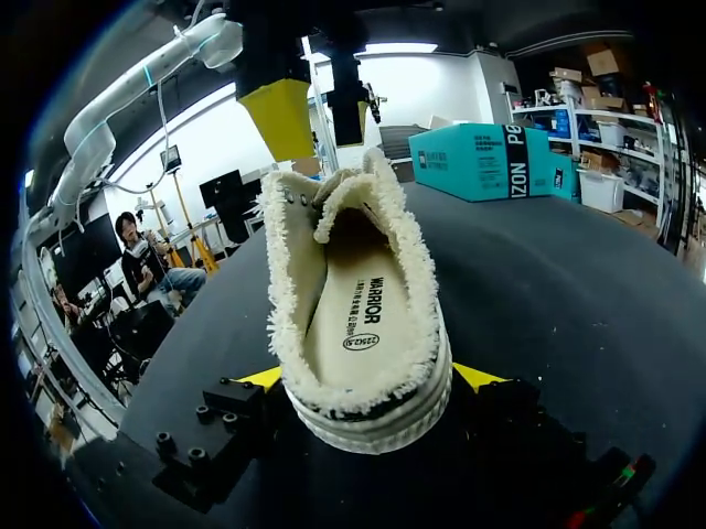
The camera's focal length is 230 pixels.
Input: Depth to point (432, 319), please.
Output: around 70 mm
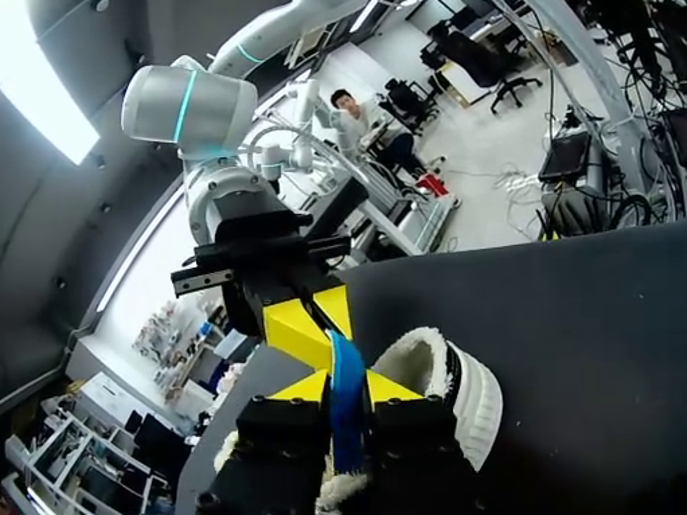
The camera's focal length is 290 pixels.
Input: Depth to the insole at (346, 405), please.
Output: around 95 mm
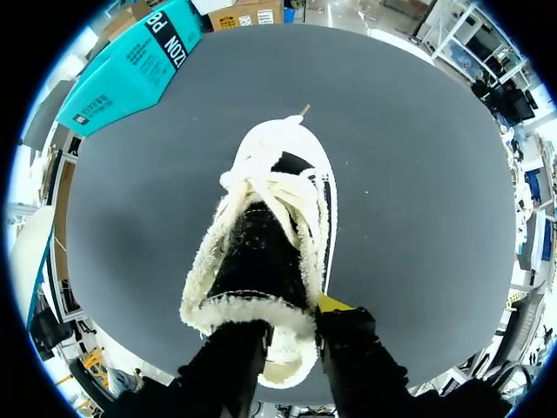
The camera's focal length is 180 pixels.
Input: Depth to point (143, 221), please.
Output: around 189 mm
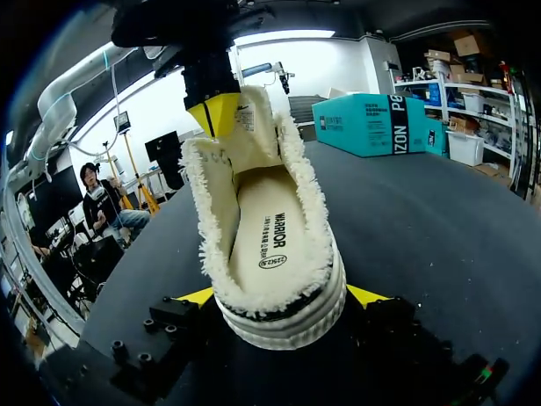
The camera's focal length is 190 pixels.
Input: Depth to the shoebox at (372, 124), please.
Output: around 333 mm
